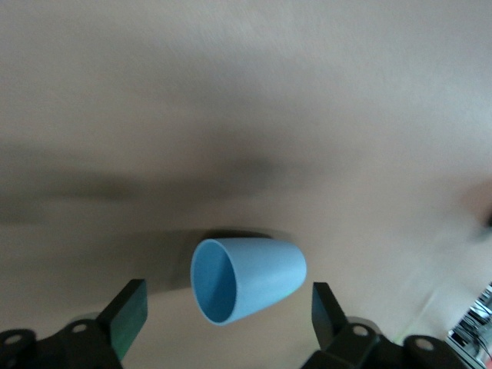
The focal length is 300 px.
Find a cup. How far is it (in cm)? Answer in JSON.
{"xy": [241, 276], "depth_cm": 25.1}
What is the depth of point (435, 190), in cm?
52.1
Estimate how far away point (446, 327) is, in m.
1.22
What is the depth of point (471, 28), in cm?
35.1
